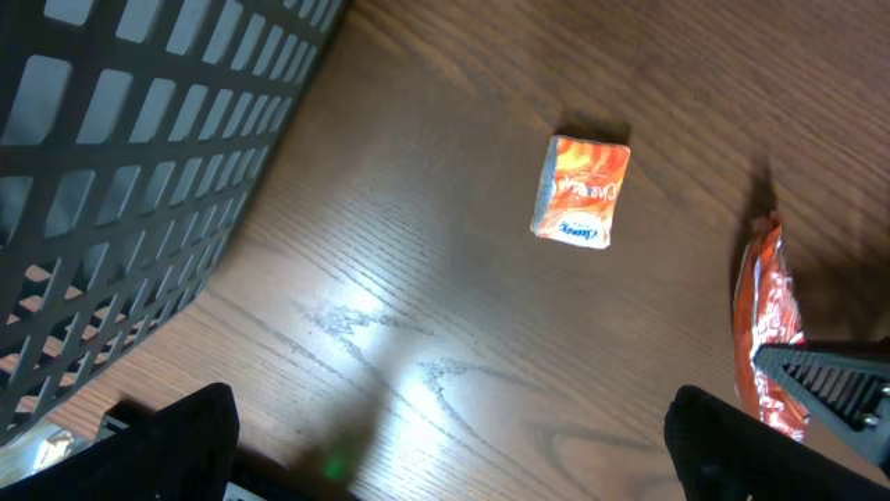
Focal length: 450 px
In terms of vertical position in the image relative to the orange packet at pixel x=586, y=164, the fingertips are further down.
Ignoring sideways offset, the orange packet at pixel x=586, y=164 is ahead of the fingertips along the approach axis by 23.8 cm.
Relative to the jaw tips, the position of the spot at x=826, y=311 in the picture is higher.
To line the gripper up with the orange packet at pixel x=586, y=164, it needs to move 9.6 cm right.
